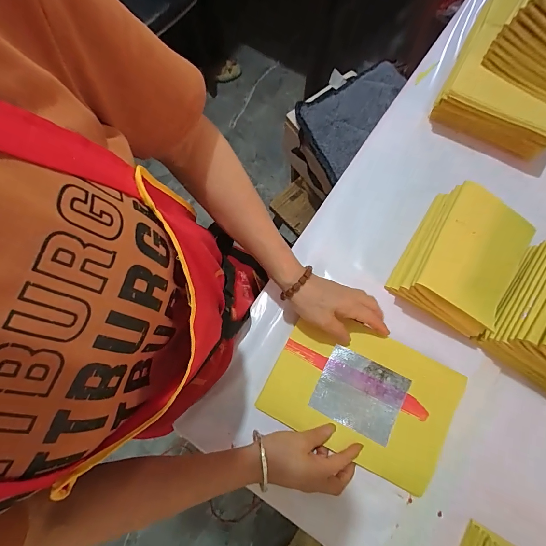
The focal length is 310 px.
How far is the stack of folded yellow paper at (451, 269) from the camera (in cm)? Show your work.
Opposite edges: (498, 199), (431, 316)
Physical span ≈ 17.2 cm
Span in pixels = √((498 − 431)² + (316 − 199)²) = 135 px
Distance = focal length × physical span / span in pixels = 310 × 17.2 / 135 = 39.5 cm
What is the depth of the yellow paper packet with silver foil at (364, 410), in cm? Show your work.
Opposite edges: (279, 354), (445, 440)
Physical span ≈ 23.8 cm
Span in pixels = √((445 − 279)² + (440 − 354)²) = 187 px
Distance = focal length × physical span / span in pixels = 310 × 23.8 / 187 = 39.5 cm
